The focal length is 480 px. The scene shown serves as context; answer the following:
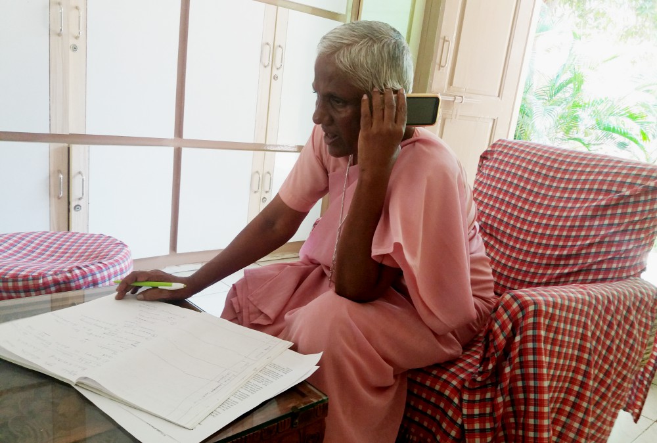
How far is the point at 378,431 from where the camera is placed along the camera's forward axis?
0.89 meters

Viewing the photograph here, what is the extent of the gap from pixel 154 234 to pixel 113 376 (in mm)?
1886

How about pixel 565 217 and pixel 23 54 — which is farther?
pixel 23 54

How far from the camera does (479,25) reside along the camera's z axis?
8.77 ft

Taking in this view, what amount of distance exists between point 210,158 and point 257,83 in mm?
467

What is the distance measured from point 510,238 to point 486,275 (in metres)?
0.28

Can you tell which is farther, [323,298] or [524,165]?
[524,165]

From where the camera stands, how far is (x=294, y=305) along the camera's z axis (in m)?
1.07

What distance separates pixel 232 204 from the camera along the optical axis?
2.62 metres

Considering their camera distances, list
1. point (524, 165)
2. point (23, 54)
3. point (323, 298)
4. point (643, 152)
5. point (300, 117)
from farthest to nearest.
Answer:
1. point (643, 152)
2. point (300, 117)
3. point (23, 54)
4. point (524, 165)
5. point (323, 298)

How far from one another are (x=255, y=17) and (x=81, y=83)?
35.2 inches

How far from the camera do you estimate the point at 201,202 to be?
2510 mm

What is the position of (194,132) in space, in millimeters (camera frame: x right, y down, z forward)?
(-672, -445, 2387)

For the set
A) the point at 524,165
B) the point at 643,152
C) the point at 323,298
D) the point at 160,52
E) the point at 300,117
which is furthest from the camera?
the point at 643,152

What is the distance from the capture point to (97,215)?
2.20 metres

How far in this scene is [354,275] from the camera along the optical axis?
0.89m

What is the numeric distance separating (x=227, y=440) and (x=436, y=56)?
2424 mm

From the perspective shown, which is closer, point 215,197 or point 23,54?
point 23,54

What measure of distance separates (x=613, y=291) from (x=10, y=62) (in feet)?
7.03

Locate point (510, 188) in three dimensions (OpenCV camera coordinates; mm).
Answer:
(520, -93, 1366)

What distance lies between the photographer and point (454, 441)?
900mm

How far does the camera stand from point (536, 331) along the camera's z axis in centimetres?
85

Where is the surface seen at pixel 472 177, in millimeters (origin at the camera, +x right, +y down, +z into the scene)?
(919, -279, 3041)
